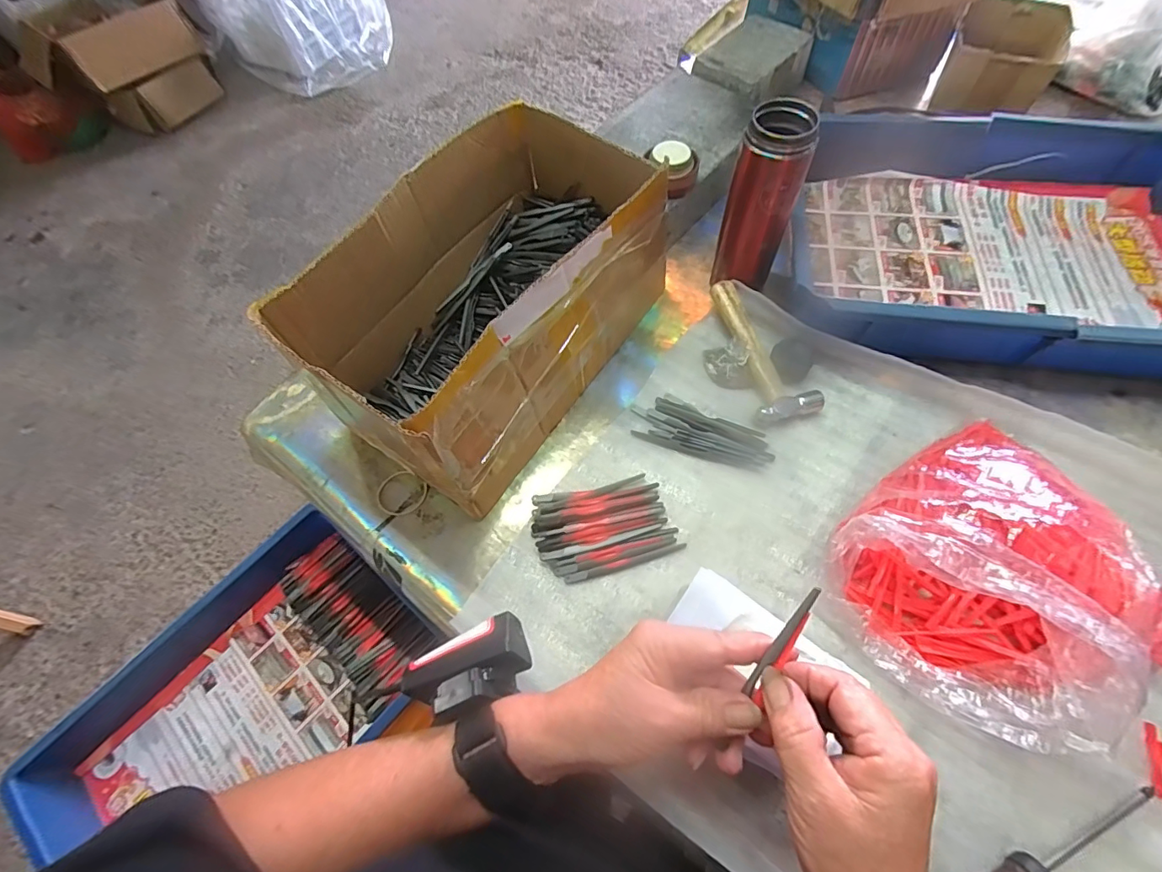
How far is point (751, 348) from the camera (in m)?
0.464
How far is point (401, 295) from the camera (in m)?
0.378
